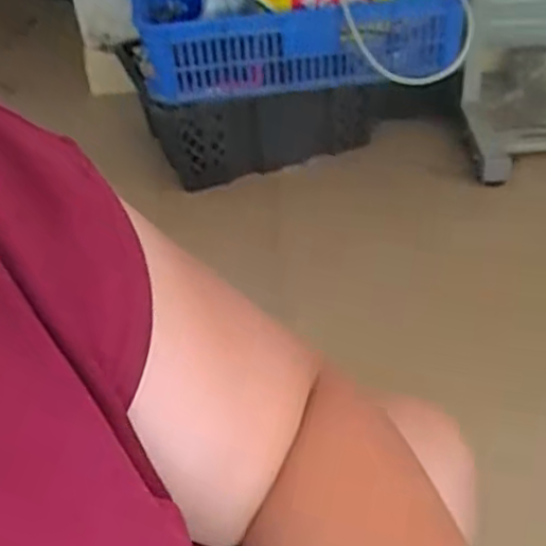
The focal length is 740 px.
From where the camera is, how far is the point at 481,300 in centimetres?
154.3

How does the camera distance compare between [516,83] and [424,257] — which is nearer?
[424,257]

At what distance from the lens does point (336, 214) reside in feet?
5.219

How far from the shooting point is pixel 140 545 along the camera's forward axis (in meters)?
0.219

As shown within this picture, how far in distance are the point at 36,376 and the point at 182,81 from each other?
1168 millimetres

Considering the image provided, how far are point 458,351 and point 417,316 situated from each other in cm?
11.7

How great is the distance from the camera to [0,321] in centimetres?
21.2

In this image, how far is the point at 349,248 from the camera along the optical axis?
1624mm

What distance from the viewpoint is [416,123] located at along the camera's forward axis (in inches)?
59.72

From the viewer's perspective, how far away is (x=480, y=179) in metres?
1.450

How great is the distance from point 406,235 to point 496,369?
1.089ft

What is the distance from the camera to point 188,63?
130.7cm

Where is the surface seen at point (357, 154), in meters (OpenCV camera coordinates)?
(0.175, -0.244, 1.518)

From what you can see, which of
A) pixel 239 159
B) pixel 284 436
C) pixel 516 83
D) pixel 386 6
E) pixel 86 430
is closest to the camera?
pixel 86 430

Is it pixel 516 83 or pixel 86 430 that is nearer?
pixel 86 430

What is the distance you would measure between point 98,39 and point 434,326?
3.145 feet

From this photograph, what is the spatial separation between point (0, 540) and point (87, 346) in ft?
0.198

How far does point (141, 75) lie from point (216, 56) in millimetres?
159

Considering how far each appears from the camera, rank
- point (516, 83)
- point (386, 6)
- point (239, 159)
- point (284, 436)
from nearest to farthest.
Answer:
point (284, 436)
point (386, 6)
point (239, 159)
point (516, 83)

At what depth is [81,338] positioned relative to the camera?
227mm

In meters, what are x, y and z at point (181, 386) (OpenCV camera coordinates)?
(-0.035, 0.043, 0.284)

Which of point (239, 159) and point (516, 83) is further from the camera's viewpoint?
point (516, 83)

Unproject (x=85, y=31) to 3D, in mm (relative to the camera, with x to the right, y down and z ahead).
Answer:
(-404, -523, 1638)
